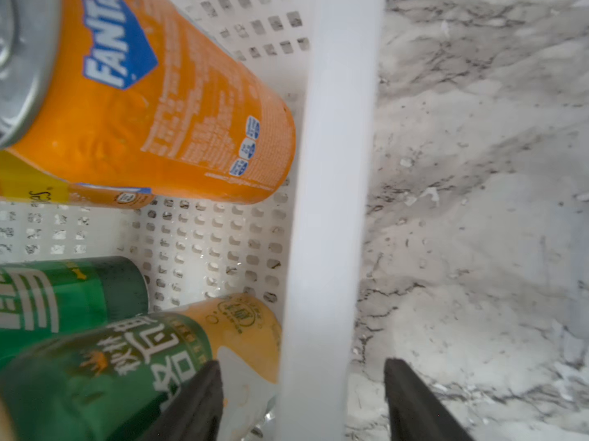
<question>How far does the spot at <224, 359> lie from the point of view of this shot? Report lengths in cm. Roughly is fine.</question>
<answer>About 11 centimeters</answer>
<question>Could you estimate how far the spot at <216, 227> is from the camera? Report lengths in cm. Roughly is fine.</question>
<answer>About 19 centimeters</answer>
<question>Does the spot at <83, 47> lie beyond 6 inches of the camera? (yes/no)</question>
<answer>No</answer>
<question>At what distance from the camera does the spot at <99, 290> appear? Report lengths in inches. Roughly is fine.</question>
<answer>About 7 inches</answer>
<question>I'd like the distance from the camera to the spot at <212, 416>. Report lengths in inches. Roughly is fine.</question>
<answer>About 4 inches</answer>
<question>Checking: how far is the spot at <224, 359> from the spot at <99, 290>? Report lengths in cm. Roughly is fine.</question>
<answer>About 11 centimeters</answer>
